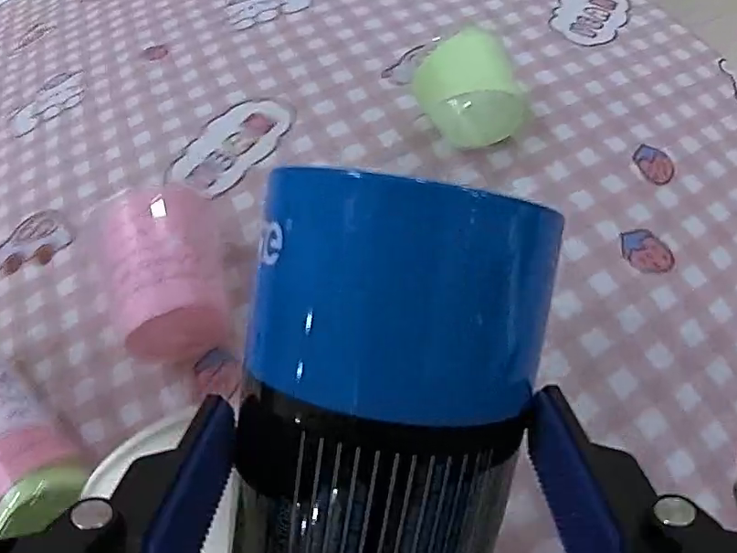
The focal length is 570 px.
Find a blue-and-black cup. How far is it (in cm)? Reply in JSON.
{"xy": [401, 303], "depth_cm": 9.1}
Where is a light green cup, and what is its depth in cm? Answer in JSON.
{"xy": [467, 89], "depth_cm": 28.8}
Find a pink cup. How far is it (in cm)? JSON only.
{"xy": [157, 241], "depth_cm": 24.0}
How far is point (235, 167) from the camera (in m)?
0.336
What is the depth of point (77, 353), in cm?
27.2
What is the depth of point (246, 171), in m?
0.334
